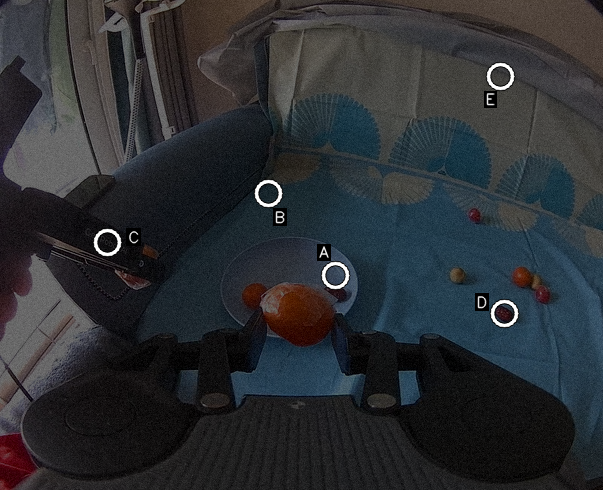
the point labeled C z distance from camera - 12.0 cm
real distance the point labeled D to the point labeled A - 27.6 cm
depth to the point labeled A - 43.0 cm
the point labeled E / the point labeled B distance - 65.9 cm
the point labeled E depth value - 45.1 cm
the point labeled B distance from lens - 64.1 cm
